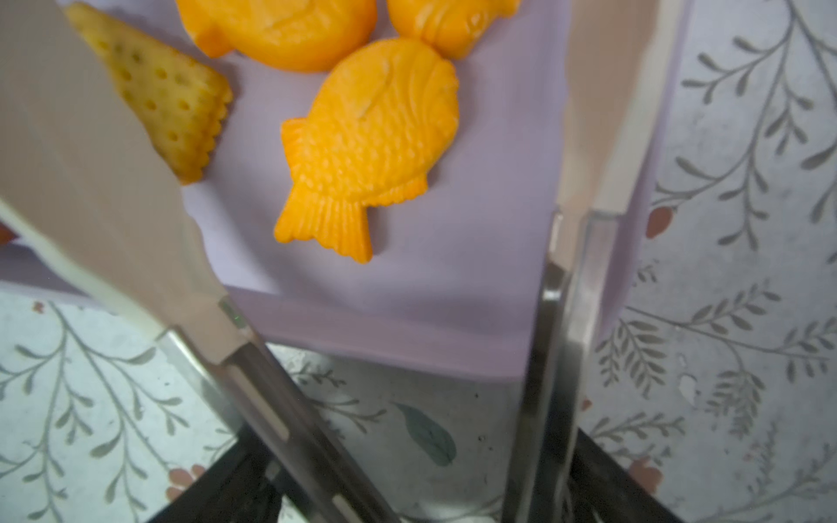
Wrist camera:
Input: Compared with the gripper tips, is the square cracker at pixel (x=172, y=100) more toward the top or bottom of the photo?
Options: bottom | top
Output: top
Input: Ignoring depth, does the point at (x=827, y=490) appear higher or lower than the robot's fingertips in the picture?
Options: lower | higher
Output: lower
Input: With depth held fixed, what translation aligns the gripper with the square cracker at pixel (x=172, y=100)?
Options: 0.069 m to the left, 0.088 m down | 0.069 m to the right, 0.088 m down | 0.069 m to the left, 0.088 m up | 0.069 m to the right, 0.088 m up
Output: 0.069 m to the left, 0.088 m up
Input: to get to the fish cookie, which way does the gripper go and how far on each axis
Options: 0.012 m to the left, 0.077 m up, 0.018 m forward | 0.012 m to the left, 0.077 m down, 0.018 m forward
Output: 0.012 m to the left, 0.077 m up, 0.018 m forward
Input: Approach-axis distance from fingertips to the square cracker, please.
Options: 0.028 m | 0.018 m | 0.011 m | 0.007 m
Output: 0.028 m
